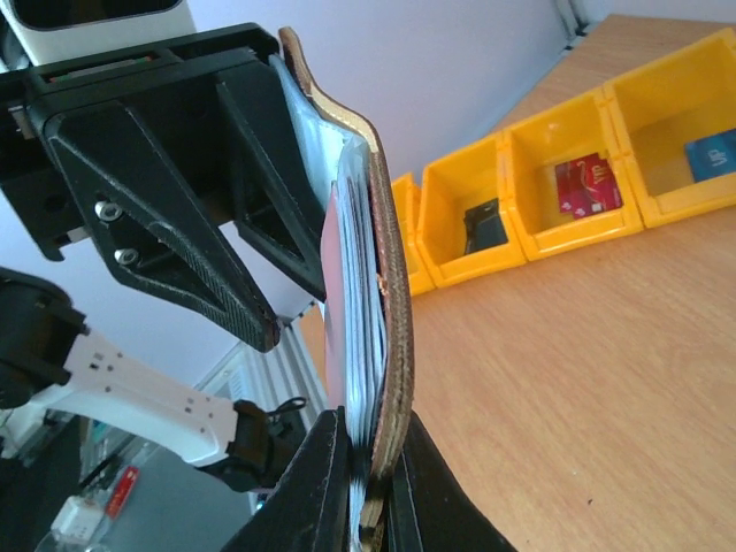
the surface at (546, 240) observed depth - 49.9 centimeters.
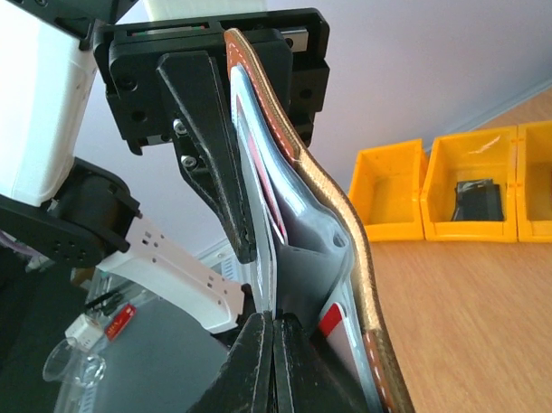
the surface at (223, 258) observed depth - 81.2 centimeters.
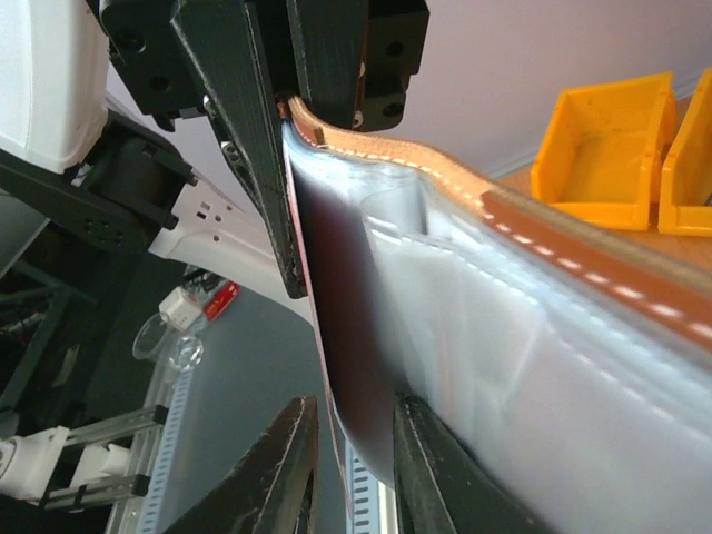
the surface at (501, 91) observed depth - 61.6 centimeters.
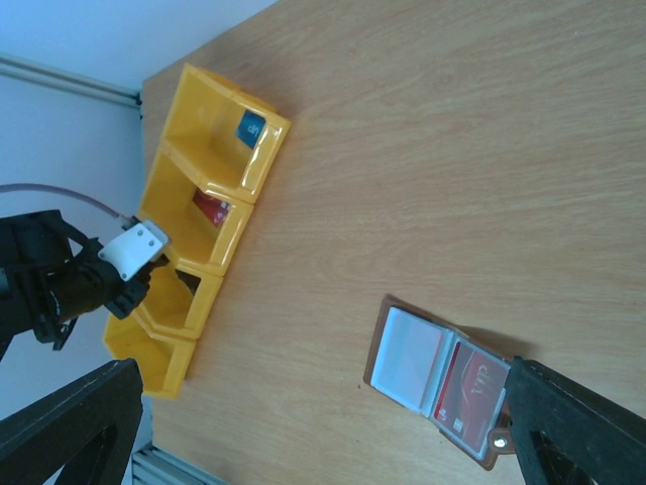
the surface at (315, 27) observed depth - 49.8 centimeters.
